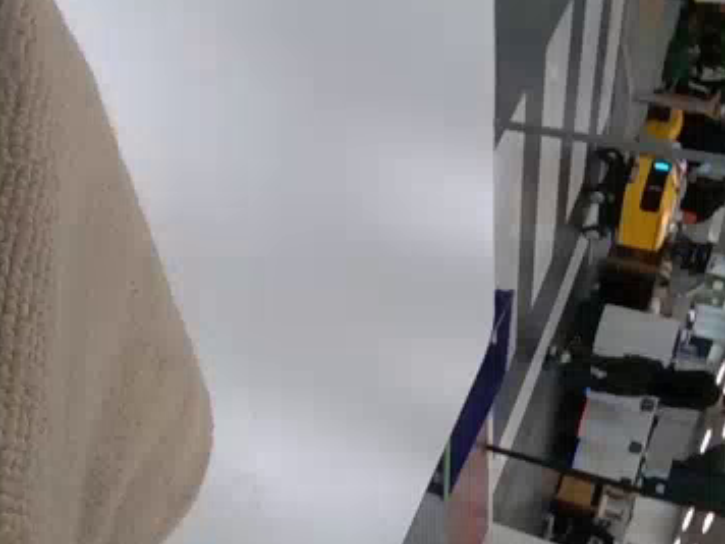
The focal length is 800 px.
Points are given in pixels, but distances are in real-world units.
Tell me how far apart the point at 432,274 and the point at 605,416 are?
871.8 centimetres

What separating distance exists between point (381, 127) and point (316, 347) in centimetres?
12.6

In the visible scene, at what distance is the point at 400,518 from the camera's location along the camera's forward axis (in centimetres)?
66.6

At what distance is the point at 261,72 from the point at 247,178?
4.3 centimetres

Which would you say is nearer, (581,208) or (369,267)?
(369,267)

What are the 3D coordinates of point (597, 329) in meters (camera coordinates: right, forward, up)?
(2.430, 8.452, -0.602)

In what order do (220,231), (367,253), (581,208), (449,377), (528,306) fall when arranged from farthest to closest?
(581,208) → (528,306) → (449,377) → (367,253) → (220,231)

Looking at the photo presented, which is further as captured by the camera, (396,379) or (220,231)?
(396,379)

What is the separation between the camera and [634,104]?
308.52 inches

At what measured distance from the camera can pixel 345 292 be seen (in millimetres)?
452

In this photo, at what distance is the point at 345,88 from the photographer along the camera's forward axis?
396 mm

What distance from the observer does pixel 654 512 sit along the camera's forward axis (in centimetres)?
915.0

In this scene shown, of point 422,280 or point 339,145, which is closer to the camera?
point 339,145

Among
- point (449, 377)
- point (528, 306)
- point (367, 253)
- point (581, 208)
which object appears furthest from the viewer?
point (581, 208)

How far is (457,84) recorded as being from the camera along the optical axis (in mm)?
539

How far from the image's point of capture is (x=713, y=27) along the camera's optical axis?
932.5 cm

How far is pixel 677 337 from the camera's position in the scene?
8436mm

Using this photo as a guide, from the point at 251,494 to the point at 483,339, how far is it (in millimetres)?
423

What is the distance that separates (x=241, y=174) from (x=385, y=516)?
388 mm

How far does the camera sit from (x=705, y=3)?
8.887 m

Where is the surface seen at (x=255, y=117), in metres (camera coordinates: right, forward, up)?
(-0.044, 0.326, 0.062)

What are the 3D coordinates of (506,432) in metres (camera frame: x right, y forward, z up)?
(1.158, 6.527, -1.313)

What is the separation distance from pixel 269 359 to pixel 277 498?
9.3 cm
